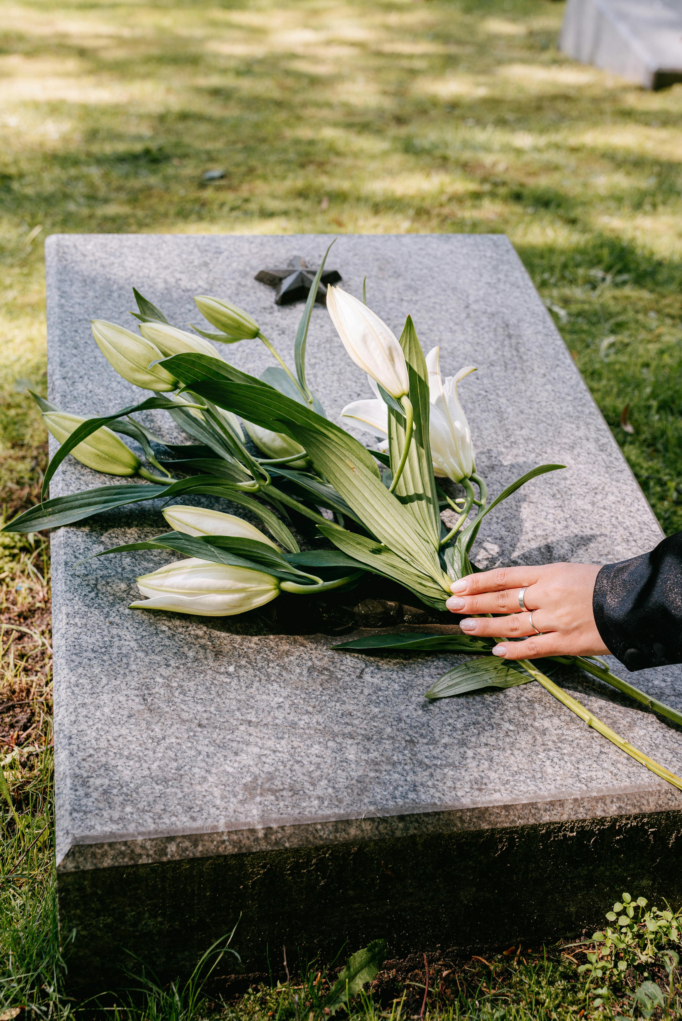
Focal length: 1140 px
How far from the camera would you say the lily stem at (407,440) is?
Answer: The range from the camera to the lily stem at (407,440) is 80.2cm.
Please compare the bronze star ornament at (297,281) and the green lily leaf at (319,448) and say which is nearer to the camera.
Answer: Of the bronze star ornament at (297,281) and the green lily leaf at (319,448), the shallower in depth is the green lily leaf.
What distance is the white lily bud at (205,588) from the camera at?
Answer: Looking through the camera, the white lily bud at (205,588) is about 84.0cm away.
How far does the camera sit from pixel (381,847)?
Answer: The distance from the camera to pixel (381,847) is 79.6cm.
